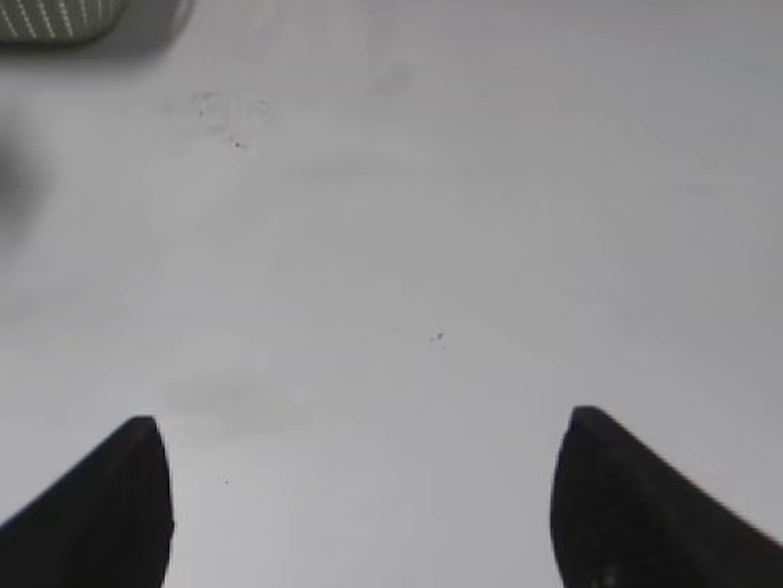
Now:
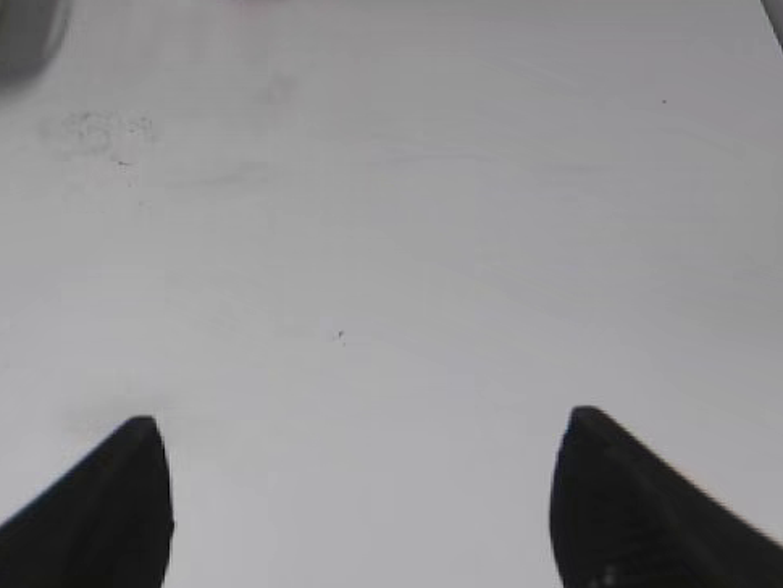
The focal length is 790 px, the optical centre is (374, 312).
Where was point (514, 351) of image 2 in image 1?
[613, 373]
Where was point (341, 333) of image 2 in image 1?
[439, 336]
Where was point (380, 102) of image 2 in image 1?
[496, 103]
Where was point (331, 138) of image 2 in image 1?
[444, 136]
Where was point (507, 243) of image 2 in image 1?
[615, 260]
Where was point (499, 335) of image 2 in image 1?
[600, 354]
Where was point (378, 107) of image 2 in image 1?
[494, 108]
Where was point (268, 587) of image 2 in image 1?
[349, 581]
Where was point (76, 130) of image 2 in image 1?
[196, 107]
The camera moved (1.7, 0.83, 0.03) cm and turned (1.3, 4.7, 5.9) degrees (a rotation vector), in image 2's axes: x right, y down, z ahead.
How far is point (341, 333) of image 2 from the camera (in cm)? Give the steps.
Match in image 1: (439, 336)
Lens distortion: small
Without the rotation = (439, 336) rotated by (-1.3, -4.7, -5.9) degrees = (377, 350)
Parallax in x = 377 - 341 = 36 px
Pixels from centre = 377 - 374 = 3 px
Depth = (focal length × move right - pixels from centre × move ahead) / parallax = (790 × 1.7 - 3 × 0.03) / 36 = (1343 - 0.09) / 36 = 1342.91 / 36 = 37.3 cm
